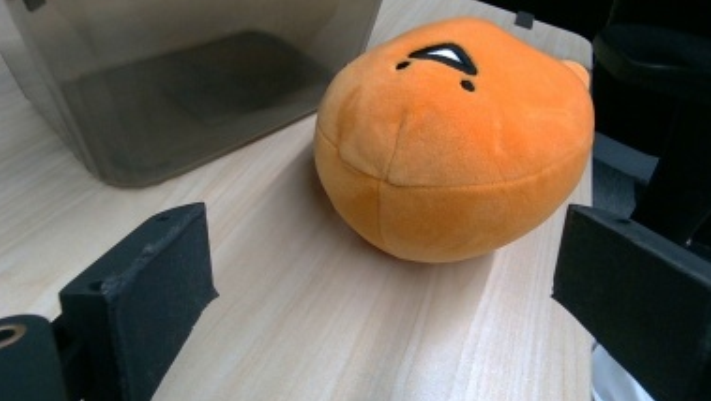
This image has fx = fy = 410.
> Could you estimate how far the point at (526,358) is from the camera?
19.2 centimeters
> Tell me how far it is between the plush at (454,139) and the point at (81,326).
12.2 centimeters
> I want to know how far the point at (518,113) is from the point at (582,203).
15.8 centimeters
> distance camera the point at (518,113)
15.2 centimeters
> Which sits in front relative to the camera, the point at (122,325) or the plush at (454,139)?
the point at (122,325)
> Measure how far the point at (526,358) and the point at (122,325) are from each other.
18.3 centimeters
